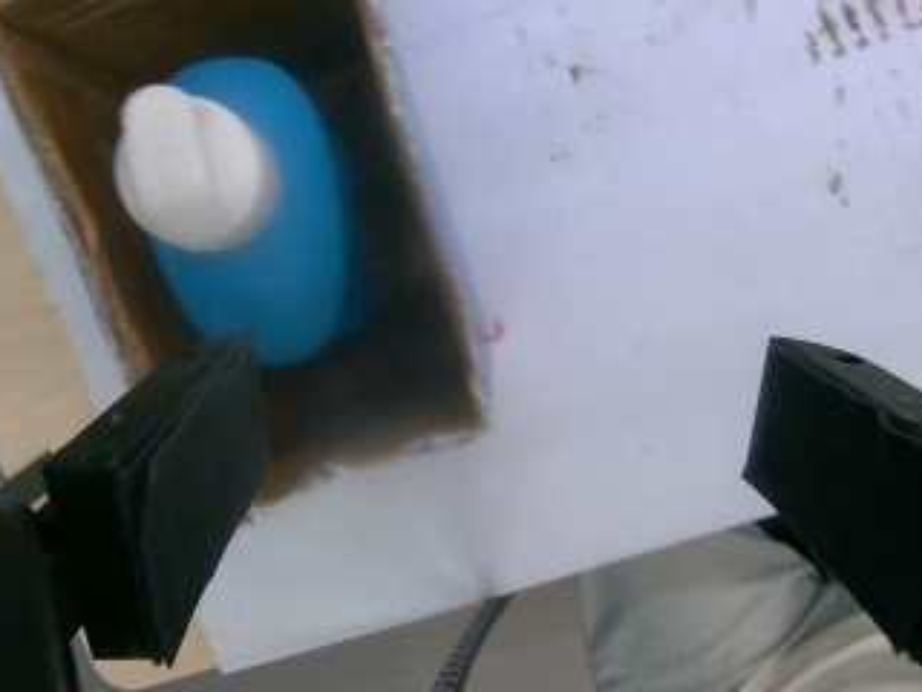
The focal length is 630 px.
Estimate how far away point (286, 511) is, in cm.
35.3
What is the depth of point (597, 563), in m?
0.351
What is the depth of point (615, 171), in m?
0.318
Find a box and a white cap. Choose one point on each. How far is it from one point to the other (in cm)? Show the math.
Box: pixel (384, 396), depth ≈ 18.6 cm
White cap: pixel (197, 183), depth ≈ 13.2 cm
Difference across the image ≈ 6.0 cm
Depth difference = 18.6 − 13.2 = 5.4 cm
Straight-line distance = √(difference across the image² + depth difference²) = √(6.0² + 5.4²) = 8.1 cm
